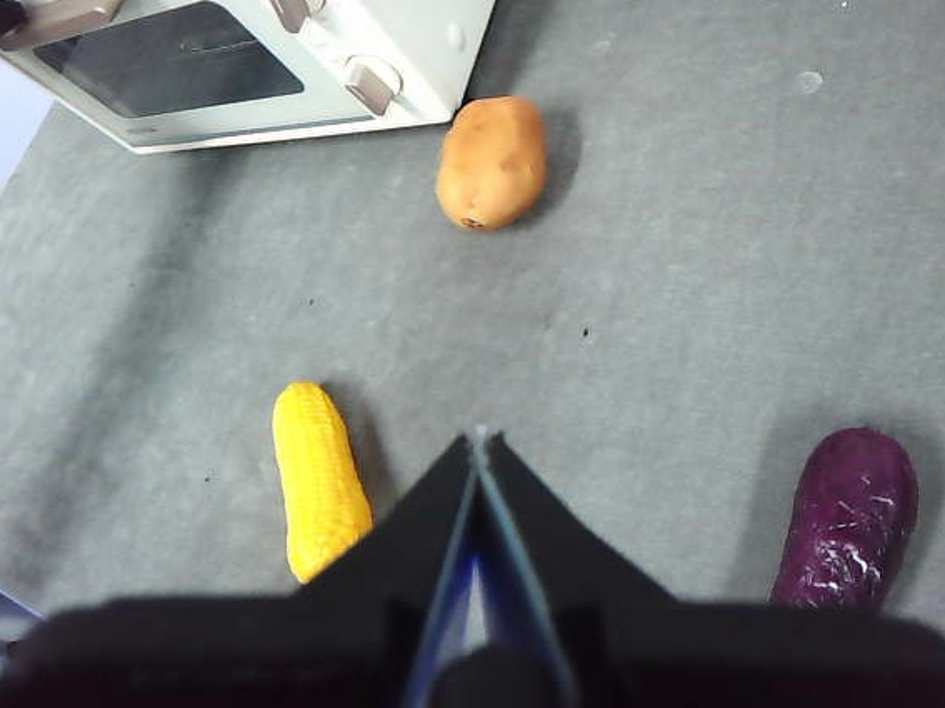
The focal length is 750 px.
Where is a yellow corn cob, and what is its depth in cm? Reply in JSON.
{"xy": [329, 515], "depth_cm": 39.5}
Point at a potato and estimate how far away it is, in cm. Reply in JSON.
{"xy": [492, 170], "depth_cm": 42.8}
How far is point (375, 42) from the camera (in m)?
0.442
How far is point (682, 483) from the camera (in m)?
0.352
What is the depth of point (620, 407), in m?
0.383
